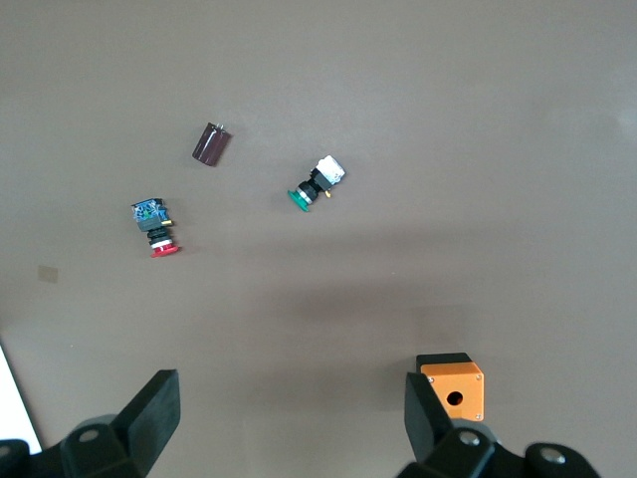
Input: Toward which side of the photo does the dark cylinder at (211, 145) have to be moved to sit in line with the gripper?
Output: right
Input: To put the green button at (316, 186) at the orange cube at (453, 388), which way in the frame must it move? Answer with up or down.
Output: down
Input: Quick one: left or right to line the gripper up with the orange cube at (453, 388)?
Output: right
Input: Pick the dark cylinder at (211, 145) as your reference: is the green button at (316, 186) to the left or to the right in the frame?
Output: right
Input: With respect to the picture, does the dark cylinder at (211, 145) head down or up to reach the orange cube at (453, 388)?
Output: down
